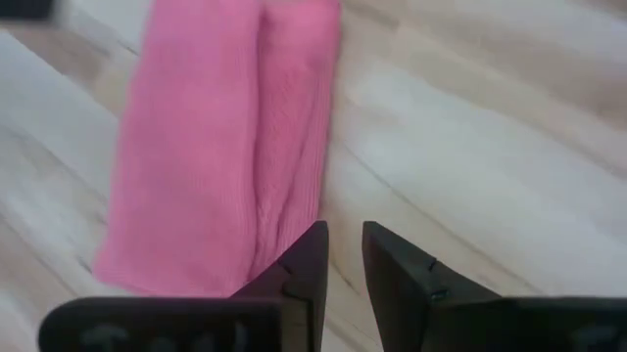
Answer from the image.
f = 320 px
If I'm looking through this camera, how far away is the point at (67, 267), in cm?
about 19.0 centimeters
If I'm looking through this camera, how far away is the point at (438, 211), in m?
about 0.151 meters
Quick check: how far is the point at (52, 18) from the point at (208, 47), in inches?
about 5.6 inches
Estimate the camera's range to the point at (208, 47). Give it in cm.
about 17.0 centimeters
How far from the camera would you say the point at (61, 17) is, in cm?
about 21.8 centimeters
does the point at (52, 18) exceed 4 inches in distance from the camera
yes
